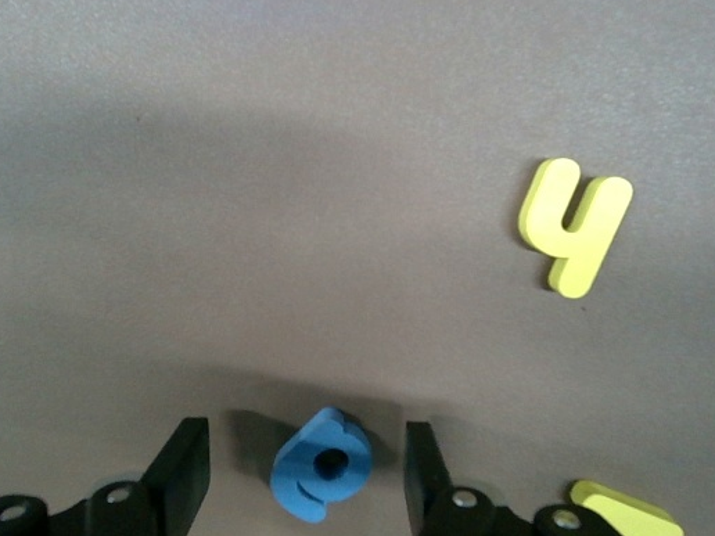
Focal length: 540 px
[request] Relative to the camera, is the partly hidden yellow letter seen at column 627, row 515 nearer than the point at column 535, row 38?
[reply] No.
[request] depth from camera for the small blue lowercase letter seen at column 323, row 464
Answer in m. Use a full sentence.
[reply] The camera sees the small blue lowercase letter seen at column 323, row 464 at a depth of 0.162 m.
[request] In this image, is the point at column 24, row 244 over 0.2 m away from the camera?
[reply] No.
[request] Tell me how far into the scene the point at column 87, row 297 sits, measured from the camera. Answer in m. Use a full sentence.
[reply] The point at column 87, row 297 appears at a camera distance of 0.154 m.
